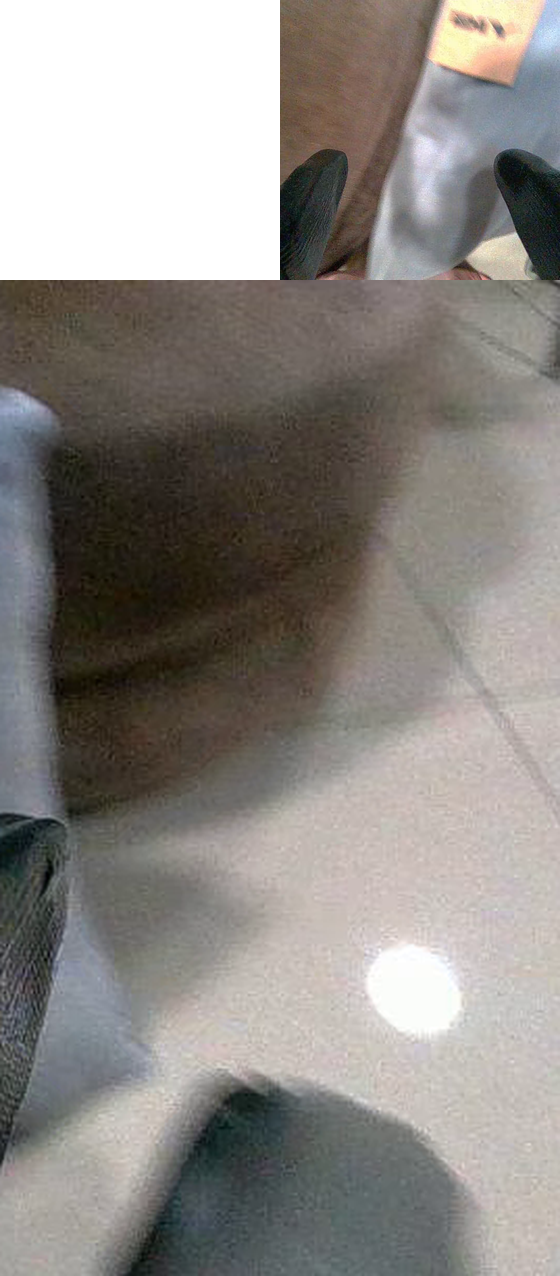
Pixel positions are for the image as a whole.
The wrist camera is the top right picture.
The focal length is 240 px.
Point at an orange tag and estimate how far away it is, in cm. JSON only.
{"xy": [486, 38], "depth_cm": 11.2}
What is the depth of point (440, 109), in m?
0.129
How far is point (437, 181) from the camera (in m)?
0.127
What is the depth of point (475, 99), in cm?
11.8
